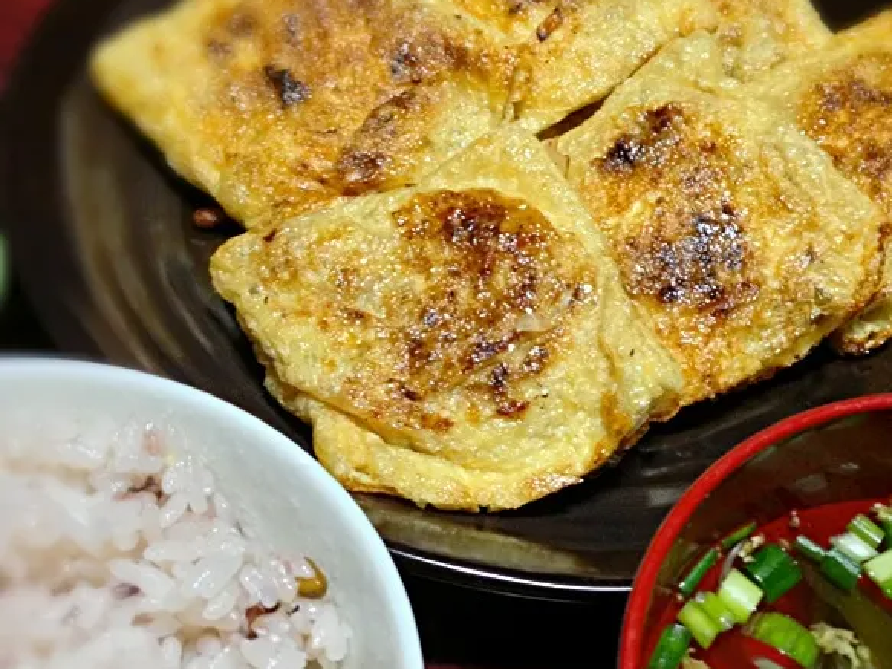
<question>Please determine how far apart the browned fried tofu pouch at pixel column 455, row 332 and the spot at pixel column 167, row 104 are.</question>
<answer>8.2 centimeters</answer>
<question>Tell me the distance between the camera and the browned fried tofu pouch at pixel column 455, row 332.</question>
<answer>33.2 centimeters</answer>
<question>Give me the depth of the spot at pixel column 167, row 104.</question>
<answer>35.9 centimeters</answer>
